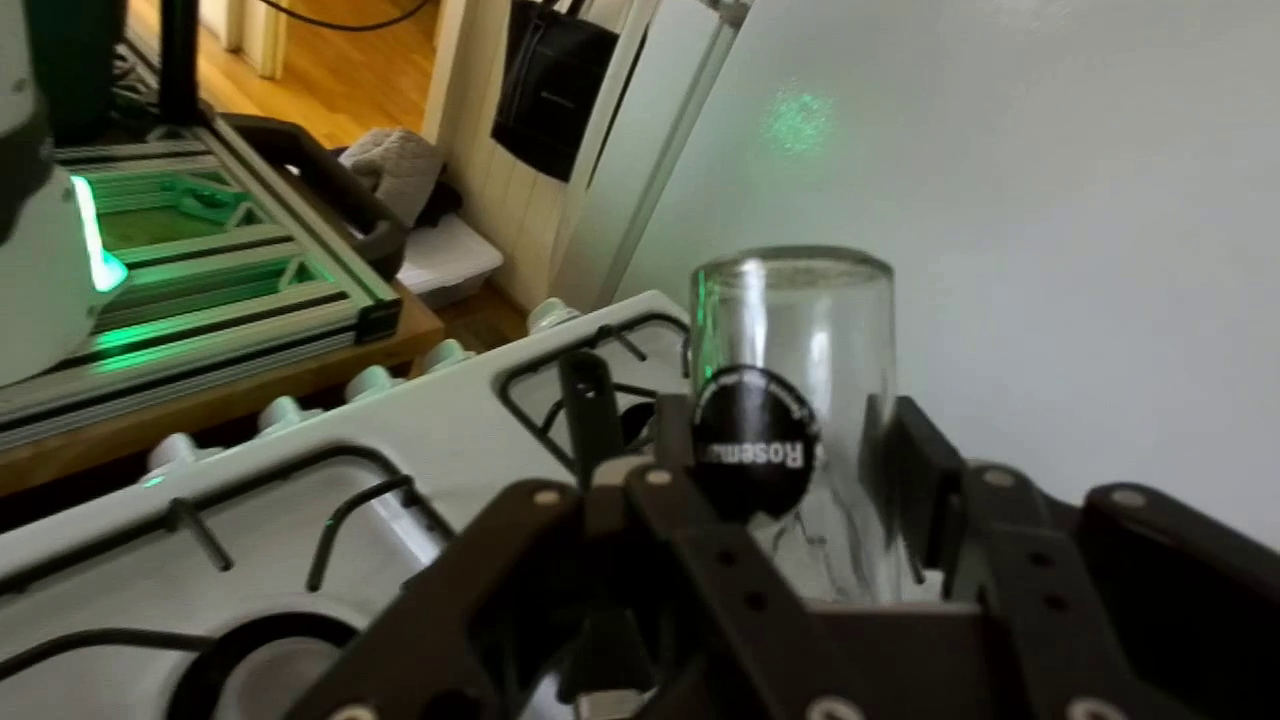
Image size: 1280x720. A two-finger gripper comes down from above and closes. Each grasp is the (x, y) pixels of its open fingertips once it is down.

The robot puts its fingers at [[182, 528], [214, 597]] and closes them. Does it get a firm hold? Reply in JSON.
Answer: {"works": false, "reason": "too_narrow"}

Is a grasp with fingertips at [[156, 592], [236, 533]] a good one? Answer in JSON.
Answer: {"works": true}

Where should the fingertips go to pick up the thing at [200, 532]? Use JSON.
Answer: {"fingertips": [[156, 583], [236, 540]]}

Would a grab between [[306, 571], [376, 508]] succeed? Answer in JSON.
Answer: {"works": false, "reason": "too_narrow"}

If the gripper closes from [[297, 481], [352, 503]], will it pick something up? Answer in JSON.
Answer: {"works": false, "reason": "misses"}

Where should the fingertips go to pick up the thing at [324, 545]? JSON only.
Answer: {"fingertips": [[313, 532], [359, 556]]}

